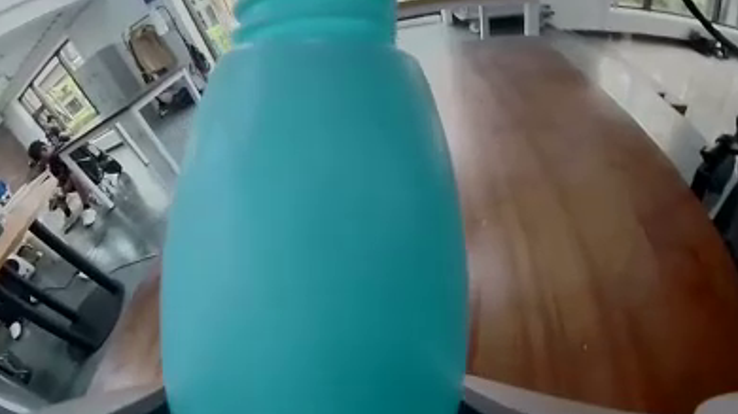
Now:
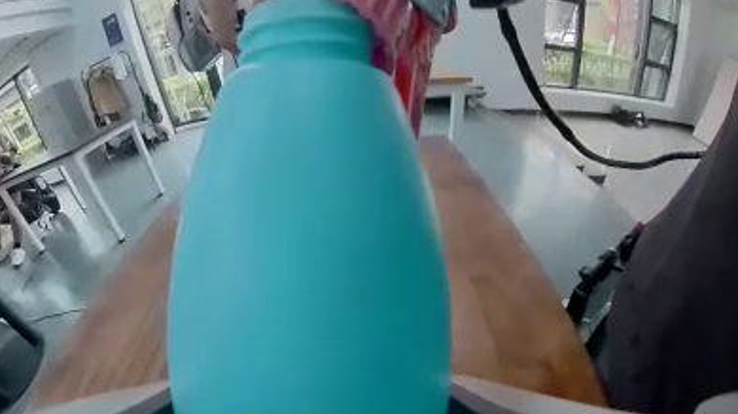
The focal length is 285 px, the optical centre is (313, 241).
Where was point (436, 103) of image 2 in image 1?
[504, 22]
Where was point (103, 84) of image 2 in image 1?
[145, 42]
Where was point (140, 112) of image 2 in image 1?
[188, 63]
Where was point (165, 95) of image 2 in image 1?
[210, 44]
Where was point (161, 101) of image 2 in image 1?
[207, 50]
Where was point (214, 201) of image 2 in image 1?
moved
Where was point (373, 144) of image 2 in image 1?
moved
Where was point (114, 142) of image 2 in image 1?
[165, 97]
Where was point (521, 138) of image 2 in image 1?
[596, 61]
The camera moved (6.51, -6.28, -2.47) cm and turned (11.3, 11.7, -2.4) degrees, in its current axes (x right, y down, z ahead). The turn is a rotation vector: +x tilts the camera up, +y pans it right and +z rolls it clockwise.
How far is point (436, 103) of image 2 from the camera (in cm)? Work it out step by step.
Match in image 1: (504, 22)
Lens distortion: too large to triangulate
Depth ≈ 322.0 cm
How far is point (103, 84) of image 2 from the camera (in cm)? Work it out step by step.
Match in image 1: (145, 42)
Lens distortion: too large to triangulate
Depth ≈ 327.6 cm
